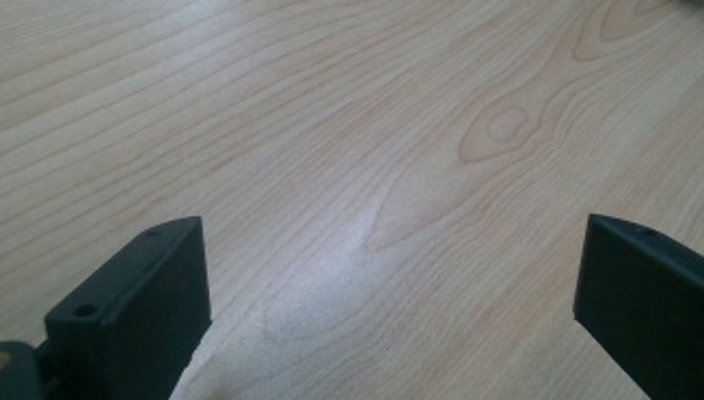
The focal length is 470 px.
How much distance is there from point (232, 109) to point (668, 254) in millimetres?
145

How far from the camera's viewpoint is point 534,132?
7.87 inches

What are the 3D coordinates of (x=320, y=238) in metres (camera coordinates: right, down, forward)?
(-0.010, 0.013, 0.154)

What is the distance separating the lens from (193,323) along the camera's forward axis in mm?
90

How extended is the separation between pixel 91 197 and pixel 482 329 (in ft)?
0.43

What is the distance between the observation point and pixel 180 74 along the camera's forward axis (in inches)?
7.15

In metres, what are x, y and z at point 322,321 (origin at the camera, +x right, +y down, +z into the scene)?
(-0.009, 0.036, 0.140)

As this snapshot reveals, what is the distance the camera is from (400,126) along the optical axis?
0.19m

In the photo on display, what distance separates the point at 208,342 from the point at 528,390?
96mm

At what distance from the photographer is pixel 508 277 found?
0.524 feet

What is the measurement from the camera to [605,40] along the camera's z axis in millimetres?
247

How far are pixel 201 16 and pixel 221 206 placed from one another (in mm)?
96

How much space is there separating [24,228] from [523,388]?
0.16 m

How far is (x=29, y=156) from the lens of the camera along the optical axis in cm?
15.1

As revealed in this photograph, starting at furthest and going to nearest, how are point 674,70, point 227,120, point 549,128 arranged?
point 674,70
point 549,128
point 227,120

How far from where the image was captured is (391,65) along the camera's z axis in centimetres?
20.6

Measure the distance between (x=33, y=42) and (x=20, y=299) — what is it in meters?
0.10

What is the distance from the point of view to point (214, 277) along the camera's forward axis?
5.54 inches

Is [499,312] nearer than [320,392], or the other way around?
[320,392]

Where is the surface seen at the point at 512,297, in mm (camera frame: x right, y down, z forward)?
(53, 32, 156)

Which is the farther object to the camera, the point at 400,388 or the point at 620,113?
the point at 620,113

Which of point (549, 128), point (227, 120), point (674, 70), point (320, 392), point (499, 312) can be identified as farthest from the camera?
point (674, 70)
